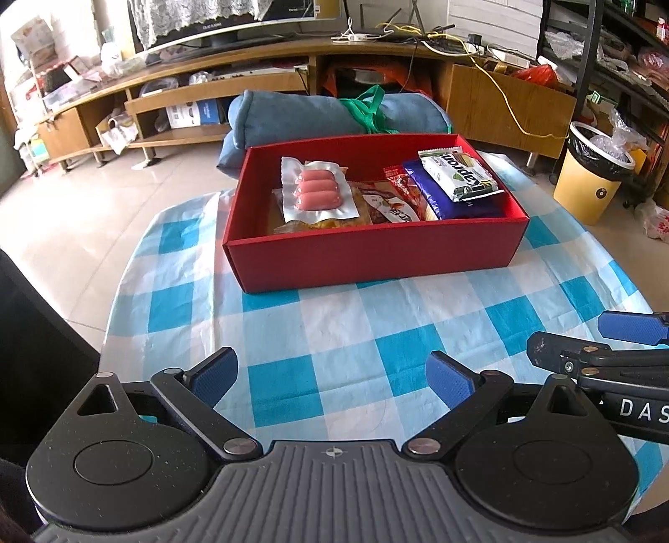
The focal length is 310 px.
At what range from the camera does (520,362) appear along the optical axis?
0.780 ft

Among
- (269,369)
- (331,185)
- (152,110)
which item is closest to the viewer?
(269,369)

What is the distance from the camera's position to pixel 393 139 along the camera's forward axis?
0.365 meters

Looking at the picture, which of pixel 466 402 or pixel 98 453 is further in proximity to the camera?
pixel 466 402

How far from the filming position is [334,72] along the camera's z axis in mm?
792

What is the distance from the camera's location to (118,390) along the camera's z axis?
72 millimetres

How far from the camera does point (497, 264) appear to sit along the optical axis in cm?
29.6

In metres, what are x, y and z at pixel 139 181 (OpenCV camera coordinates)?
(-0.741, -0.385, 0.980)

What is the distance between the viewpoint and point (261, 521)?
0.039 metres

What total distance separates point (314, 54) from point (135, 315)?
32.47 inches

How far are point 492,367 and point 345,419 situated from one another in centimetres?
13.2

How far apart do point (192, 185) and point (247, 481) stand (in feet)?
3.404

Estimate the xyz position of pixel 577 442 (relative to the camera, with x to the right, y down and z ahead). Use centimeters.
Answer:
(5.7, 3.7, 4.9)

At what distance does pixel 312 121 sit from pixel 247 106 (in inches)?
3.67

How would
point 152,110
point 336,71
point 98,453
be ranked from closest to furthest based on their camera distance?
point 98,453 → point 336,71 → point 152,110

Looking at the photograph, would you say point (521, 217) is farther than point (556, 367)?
Yes

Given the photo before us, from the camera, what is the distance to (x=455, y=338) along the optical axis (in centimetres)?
25.7

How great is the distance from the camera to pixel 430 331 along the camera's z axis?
0.866 feet

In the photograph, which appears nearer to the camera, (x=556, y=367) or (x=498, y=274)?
(x=556, y=367)

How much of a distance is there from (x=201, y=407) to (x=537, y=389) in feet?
0.329

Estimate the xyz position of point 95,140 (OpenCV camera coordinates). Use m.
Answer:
(-1.091, -0.650, 1.008)

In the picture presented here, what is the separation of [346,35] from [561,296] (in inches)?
37.11

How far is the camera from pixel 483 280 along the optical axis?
293mm
